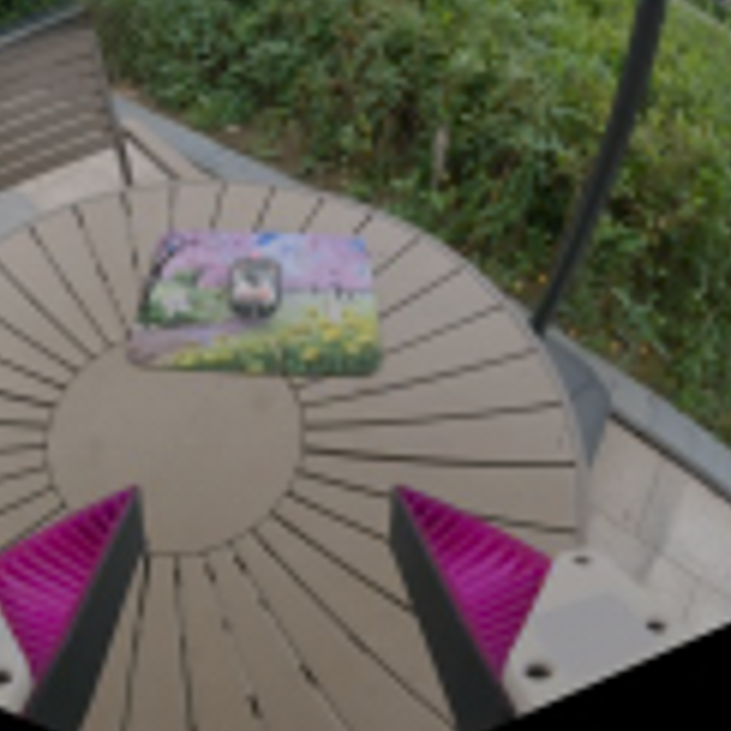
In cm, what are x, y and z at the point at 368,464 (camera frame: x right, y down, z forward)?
(0.5, 9.3, 49.0)

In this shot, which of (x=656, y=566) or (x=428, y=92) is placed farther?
(x=428, y=92)

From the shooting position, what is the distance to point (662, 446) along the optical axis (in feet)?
4.94

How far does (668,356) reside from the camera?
1.57 meters

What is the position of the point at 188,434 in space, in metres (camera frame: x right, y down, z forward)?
(-0.166, 0.069, 0.481)

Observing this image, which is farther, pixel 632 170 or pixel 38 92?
pixel 632 170

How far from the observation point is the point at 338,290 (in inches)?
24.21

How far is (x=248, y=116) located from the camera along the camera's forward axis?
2.22 metres

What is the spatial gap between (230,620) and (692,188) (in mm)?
1662

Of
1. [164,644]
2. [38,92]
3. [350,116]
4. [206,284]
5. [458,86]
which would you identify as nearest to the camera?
[164,644]

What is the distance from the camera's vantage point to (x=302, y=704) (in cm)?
35.3

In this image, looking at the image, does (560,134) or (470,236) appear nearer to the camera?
(560,134)

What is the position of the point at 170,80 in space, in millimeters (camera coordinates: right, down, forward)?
(-931, -1408, 2196)

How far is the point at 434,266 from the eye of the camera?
26.22 inches

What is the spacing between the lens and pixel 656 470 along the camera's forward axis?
1.48 metres

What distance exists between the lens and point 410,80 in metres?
1.77

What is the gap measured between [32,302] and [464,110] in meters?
1.61

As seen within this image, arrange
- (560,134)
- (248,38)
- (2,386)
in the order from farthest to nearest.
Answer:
(248,38)
(560,134)
(2,386)

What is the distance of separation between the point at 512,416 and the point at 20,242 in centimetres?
66.2

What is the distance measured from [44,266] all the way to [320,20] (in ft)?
5.96

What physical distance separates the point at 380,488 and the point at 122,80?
2862 millimetres

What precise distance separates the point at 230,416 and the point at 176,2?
7.713 feet

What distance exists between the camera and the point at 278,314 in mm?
580
